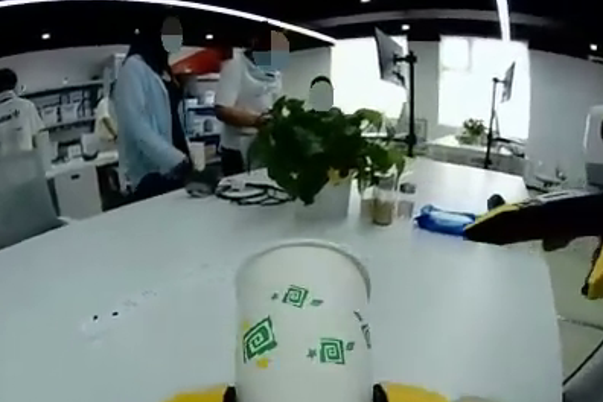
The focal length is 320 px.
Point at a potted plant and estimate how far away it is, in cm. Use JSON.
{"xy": [311, 151], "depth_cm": 68.6}
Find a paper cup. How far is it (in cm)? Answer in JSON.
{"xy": [303, 372], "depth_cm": 10.1}
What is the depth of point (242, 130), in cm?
155.9
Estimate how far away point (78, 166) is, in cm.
222.4
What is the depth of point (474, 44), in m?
4.29
